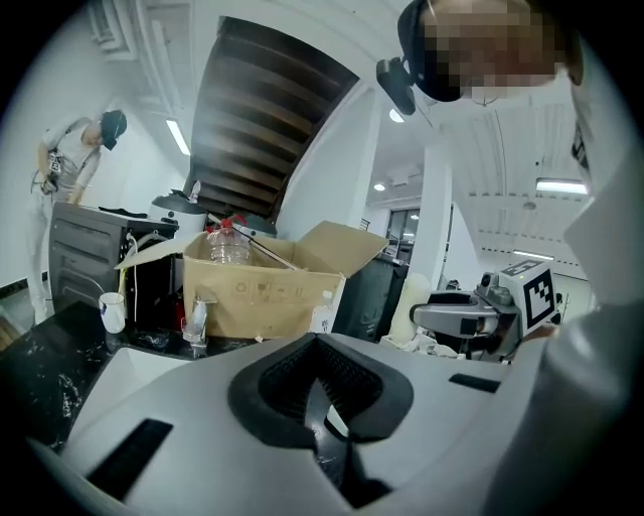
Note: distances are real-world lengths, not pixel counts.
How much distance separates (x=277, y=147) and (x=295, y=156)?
0.782 feet

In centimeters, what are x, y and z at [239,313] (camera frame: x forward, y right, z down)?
(43.1, -25.1, 17.8)

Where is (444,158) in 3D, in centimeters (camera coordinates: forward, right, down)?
(113.7, 128.1, -101.8)

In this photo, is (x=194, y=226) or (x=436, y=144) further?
(x=436, y=144)

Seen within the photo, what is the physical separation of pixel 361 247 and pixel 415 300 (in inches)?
20.40

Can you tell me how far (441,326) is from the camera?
0.424 feet

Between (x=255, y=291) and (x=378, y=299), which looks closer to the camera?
(x=255, y=291)

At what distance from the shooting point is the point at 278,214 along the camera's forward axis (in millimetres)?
2447

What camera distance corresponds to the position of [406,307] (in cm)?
16.7

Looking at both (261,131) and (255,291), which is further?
(261,131)

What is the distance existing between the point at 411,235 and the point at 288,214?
14.542 feet

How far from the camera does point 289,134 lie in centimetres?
141.0

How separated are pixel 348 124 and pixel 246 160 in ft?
4.141

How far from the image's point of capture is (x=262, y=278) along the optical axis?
43.3 centimetres

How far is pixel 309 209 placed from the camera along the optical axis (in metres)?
1.410

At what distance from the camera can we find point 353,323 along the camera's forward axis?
1.074 m

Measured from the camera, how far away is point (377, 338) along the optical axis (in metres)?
1.303

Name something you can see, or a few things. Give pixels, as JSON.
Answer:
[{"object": "clear plastic bottle", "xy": [224, 244]}]
